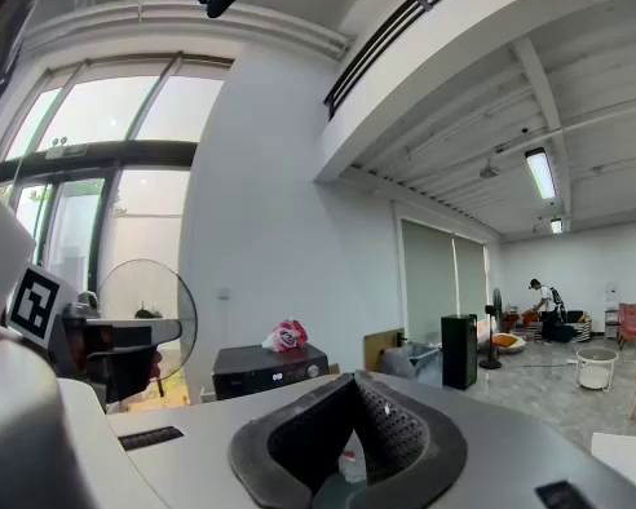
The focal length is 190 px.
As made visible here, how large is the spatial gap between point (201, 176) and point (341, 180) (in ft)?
4.743

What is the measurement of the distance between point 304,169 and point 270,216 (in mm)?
681

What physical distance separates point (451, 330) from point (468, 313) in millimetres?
1750

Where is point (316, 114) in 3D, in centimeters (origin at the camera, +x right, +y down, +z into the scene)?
(-8.3, -184.2, 234.4)

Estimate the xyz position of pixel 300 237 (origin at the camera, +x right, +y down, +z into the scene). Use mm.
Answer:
(-172, -172, 1941)

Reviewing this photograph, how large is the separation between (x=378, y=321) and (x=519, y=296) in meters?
4.593

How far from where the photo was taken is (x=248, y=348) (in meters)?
1.245

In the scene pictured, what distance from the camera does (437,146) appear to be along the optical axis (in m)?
1.734

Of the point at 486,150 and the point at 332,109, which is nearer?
the point at 486,150

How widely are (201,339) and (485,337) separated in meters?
4.878

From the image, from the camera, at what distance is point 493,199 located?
252.1 cm

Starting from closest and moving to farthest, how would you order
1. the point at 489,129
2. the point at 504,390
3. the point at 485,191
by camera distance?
the point at 489,129
the point at 504,390
the point at 485,191

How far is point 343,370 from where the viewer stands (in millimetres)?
1800

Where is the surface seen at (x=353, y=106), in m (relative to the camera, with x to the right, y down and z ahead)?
(0.243, -1.224, 1.413)

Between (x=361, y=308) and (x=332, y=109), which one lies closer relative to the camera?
(x=361, y=308)

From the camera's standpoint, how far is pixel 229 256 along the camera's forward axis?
1.653m

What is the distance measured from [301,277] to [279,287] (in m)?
0.233

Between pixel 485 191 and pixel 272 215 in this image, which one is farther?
pixel 485 191

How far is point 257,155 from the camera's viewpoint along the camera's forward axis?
75.81 inches

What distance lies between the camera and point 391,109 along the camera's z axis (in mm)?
1132

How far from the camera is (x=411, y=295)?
2623 mm

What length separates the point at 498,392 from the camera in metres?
1.494

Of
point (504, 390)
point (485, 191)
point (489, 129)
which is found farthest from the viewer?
point (485, 191)
